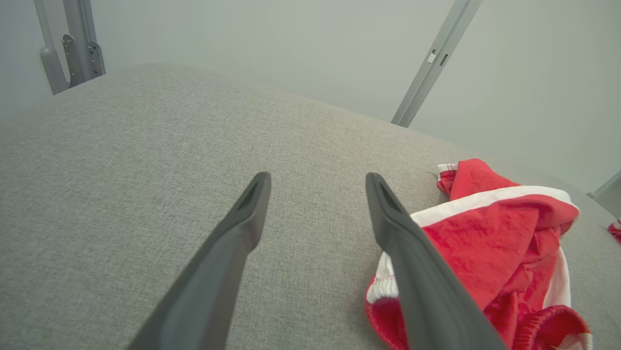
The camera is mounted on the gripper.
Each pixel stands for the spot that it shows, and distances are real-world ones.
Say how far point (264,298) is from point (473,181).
23.9 cm.
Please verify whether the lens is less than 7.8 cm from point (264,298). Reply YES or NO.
NO.
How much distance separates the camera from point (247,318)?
14.9 cm.
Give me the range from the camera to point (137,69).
38.1 cm.
